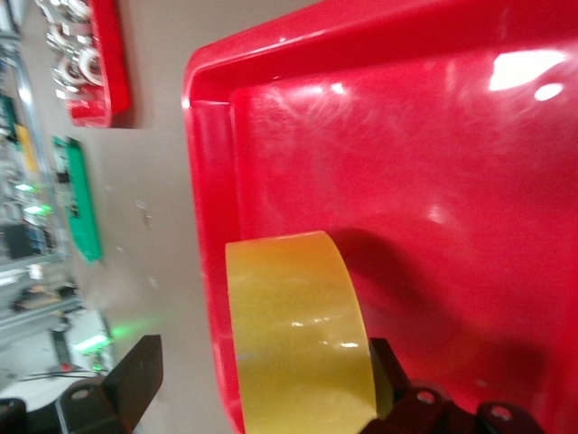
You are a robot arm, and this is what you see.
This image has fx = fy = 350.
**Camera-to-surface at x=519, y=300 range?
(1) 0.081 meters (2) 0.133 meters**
2

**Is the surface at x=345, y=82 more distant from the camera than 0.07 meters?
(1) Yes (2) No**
1

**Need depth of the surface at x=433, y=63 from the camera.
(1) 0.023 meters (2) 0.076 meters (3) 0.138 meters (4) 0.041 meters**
3

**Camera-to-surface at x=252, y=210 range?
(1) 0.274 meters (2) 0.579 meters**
1

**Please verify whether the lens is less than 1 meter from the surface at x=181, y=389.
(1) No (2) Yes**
2

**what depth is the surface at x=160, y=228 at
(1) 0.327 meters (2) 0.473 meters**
2

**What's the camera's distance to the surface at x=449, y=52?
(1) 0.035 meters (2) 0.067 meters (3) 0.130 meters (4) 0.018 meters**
3

